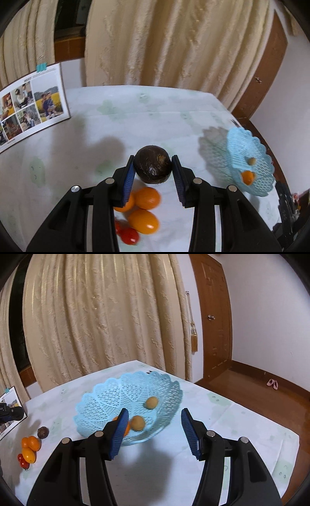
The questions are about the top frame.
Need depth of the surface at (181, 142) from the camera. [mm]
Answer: about 277 mm
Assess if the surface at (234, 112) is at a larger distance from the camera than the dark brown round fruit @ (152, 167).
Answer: yes
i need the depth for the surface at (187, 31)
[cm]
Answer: about 43.9 cm
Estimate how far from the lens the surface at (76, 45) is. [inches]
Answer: about 15.1 in
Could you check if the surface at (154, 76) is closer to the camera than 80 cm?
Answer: yes
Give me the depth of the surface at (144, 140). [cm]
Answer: about 25.9 cm
